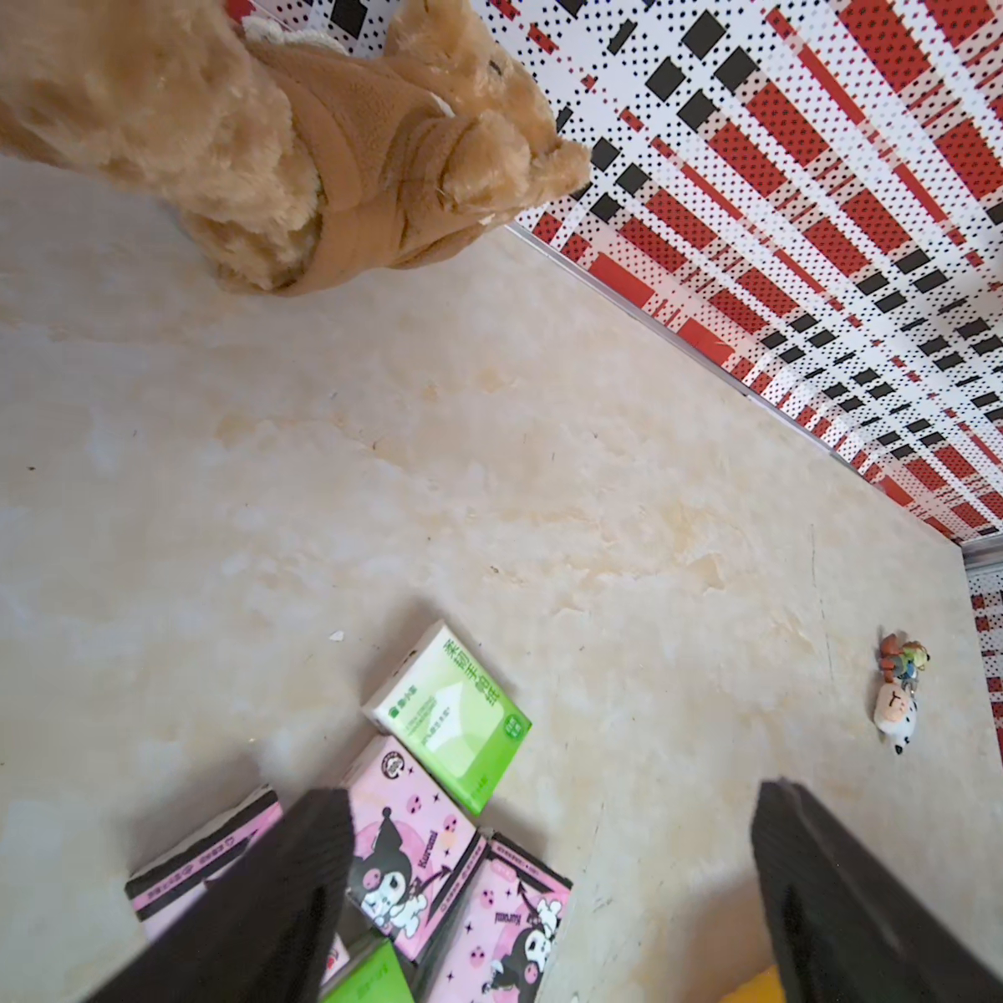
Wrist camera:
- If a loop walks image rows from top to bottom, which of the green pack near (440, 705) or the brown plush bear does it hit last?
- The green pack.
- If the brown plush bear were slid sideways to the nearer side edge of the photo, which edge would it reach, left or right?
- Left.
